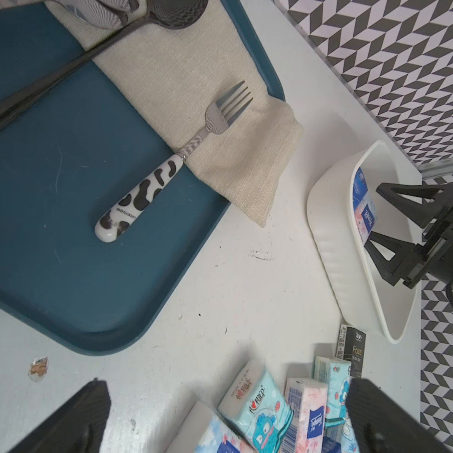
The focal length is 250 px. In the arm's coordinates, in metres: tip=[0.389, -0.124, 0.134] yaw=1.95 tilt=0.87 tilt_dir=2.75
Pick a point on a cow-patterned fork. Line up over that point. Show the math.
Cow-patterned fork: at (152, 189)
Spot straight below the gripper: (112, 329)
Error right in the image ~ 0.019 m
Error up in the image ~ 0.095 m
Image right, in the arm's axes = (cos(yaw), sin(yaw)) = (cos(1.95), sin(1.95)) = (-0.370, 0.929)
Image up, in the arm's axes = (-sin(yaw), cos(yaw)) = (-0.929, -0.370)
Move = error right * image right + error up * image up = 0.019 * (-0.370, 0.929) + 0.095 * (-0.929, -0.370) = (-0.095, -0.017) m
New position = tip + move = (0.389, -0.124) + (-0.095, -0.017) = (0.294, -0.141) m
Distance to move = sqrt((-0.095)**2 + (-0.017)**2) = 0.097 m
Lined up to begin with (within 0.02 m)? 0.097 >= 0.02, so no
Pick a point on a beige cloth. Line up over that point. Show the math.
Beige cloth: at (247, 164)
Spot straight below the gripper: (112, 329)
Error right in the image ~ 0.107 m
Error up in the image ~ 0.130 m
Image right, in the arm's axes = (cos(yaw), sin(yaw)) = (cos(1.95), sin(1.95)) = (-0.370, 0.929)
Image up, in the arm's axes = (-sin(yaw), cos(yaw)) = (-0.929, -0.370)
Move = error right * image right + error up * image up = 0.107 * (-0.370, 0.929) + 0.130 * (-0.929, -0.370) = (-0.160, 0.051) m
New position = tip + move = (0.389, -0.124) + (-0.160, 0.051) = (0.229, -0.073) m
Distance to move = sqrt((-0.160)**2 + 0.051**2) = 0.168 m
Lined up to begin with (within 0.02 m)? 0.168 >= 0.02, so no
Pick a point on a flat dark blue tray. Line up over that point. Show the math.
Flat dark blue tray: at (27, 234)
Spot straight below the gripper: (112, 329)
Error right in the image ~ -0.053 m
Error up in the image ~ 0.059 m
Image right, in the arm's axes = (cos(yaw), sin(yaw)) = (cos(1.95), sin(1.95)) = (-0.370, 0.929)
Image up, in the arm's axes = (-sin(yaw), cos(yaw)) = (-0.929, -0.370)
Move = error right * image right + error up * image up = -0.053 * (-0.370, 0.929) + 0.059 * (-0.929, -0.370) = (-0.035, -0.071) m
New position = tip + move = (0.389, -0.124) + (-0.035, -0.071) = (0.354, -0.195) m
Distance to move = sqrt((-0.035)**2 + (-0.071)**2) = 0.079 m
Lined up to begin with (within 0.02 m)? 0.079 >= 0.02, so no
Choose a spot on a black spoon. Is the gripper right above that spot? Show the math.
Black spoon: at (34, 91)
Spot straight below the gripper: (112, 329)
Error right in the image ~ -0.055 m
Error up in the image ~ 0.138 m
Image right, in the arm's axes = (cos(yaw), sin(yaw)) = (cos(1.95), sin(1.95)) = (-0.370, 0.929)
Image up, in the arm's axes = (-sin(yaw), cos(yaw)) = (-0.929, -0.370)
Move = error right * image right + error up * image up = -0.055 * (-0.370, 0.929) + 0.138 * (-0.929, -0.370) = (-0.108, -0.102) m
New position = tip + move = (0.389, -0.124) + (-0.108, -0.102) = (0.281, -0.226) m
Distance to move = sqrt((-0.108)**2 + (-0.102)**2) = 0.149 m
Lined up (within 0.02 m)? 0.149 >= 0.02, so no
